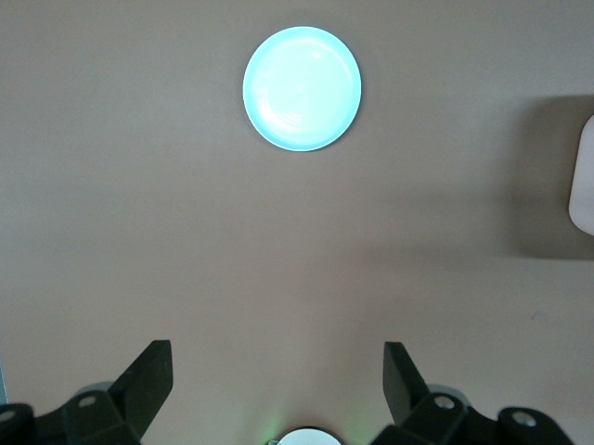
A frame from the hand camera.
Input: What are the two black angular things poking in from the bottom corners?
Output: They look like the two fingers of the gripper.
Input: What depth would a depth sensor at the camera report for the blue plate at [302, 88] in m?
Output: 0.569
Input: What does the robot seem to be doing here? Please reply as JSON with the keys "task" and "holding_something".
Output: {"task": "unclear, the open gripper is above a plain surface with a few objects on it", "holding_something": false}
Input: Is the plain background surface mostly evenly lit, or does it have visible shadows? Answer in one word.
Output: Shadows
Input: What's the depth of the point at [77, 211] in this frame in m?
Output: 0.658
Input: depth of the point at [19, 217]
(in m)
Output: 0.672
